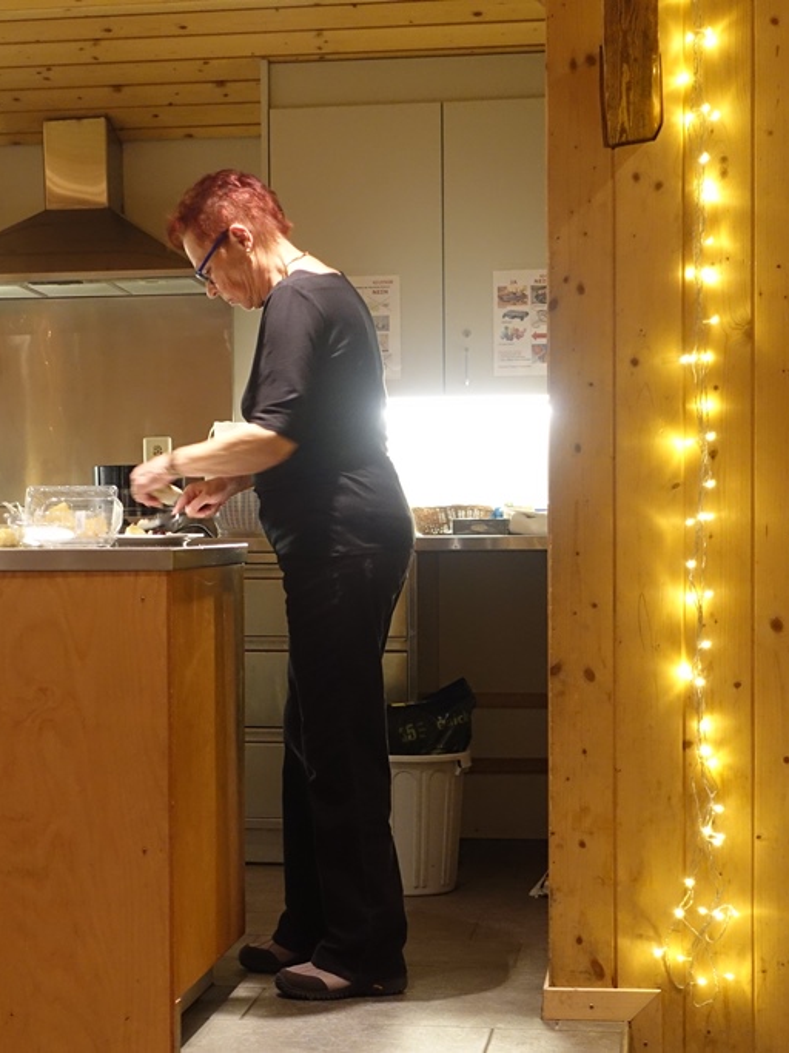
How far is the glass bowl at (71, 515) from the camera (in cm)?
413.3
